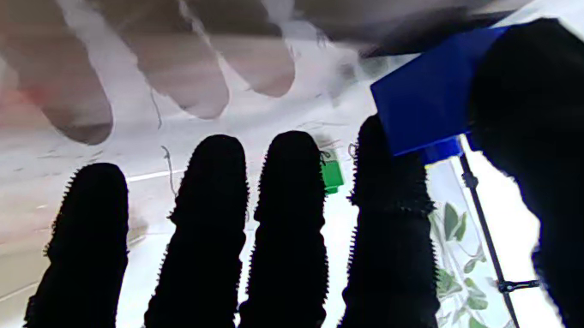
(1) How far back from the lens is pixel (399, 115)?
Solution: It's roughly 106mm from the lens.
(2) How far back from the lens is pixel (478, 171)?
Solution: It's roughly 1019mm from the lens.
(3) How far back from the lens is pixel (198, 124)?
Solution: It's roughly 123mm from the lens.
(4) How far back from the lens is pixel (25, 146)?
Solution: It's roughly 107mm from the lens.
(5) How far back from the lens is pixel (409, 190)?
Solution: It's roughly 122mm from the lens.
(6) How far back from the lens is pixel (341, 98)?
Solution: It's roughly 143mm from the lens.
